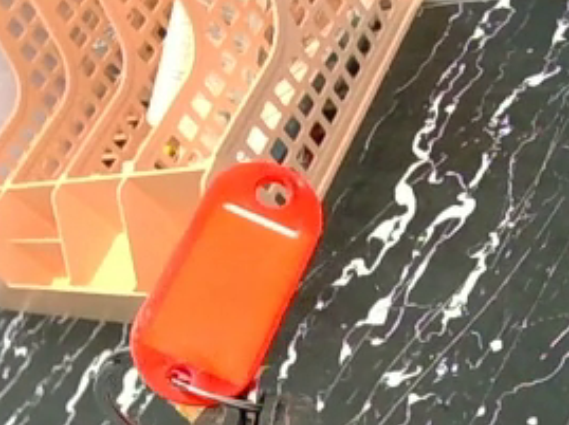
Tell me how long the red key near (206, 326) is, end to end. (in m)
about 0.046 m
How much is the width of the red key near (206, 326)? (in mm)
about 22 mm
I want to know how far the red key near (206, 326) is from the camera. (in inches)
about 5.5 in
